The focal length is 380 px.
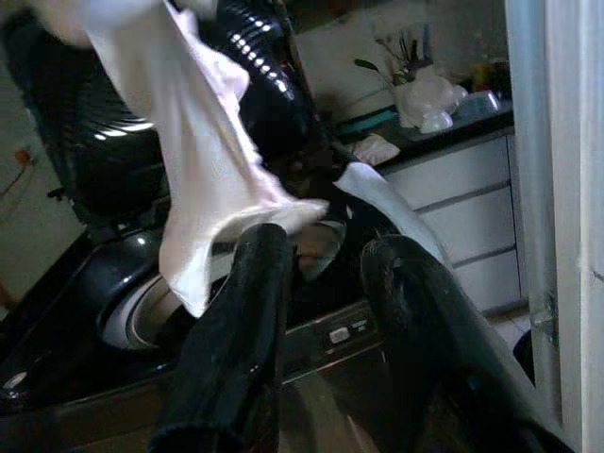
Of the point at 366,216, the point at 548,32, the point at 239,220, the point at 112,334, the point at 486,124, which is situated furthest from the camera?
the point at 486,124

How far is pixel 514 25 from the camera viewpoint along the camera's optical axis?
258 millimetres

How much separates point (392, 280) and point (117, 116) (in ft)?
2.259

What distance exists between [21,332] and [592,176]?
0.689 metres

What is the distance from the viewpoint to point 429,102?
1137 millimetres

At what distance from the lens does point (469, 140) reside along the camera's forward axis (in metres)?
1.010

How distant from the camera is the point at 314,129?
700 mm

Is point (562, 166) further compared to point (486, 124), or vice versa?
point (486, 124)

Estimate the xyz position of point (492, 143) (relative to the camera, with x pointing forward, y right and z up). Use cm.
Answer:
(96.9, 49.3, 19.9)

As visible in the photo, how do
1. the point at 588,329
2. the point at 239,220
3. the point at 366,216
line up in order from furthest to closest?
the point at 366,216 → the point at 239,220 → the point at 588,329

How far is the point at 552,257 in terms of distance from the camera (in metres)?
0.298

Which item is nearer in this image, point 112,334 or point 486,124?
point 112,334

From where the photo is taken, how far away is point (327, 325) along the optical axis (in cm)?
39.7

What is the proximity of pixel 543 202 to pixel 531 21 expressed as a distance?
0.127 m

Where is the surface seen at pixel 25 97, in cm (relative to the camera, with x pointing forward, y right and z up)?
(67.0, -48.4, 21.8)

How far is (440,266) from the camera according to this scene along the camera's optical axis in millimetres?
79

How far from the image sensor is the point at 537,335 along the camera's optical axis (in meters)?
0.349

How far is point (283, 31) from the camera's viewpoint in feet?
2.066

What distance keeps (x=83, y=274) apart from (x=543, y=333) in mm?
709

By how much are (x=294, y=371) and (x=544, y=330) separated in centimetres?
23.9

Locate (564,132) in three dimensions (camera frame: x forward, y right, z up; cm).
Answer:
(24.7, 17.3, 5.8)

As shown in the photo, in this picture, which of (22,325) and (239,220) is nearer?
(239,220)

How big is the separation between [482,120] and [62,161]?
1019mm
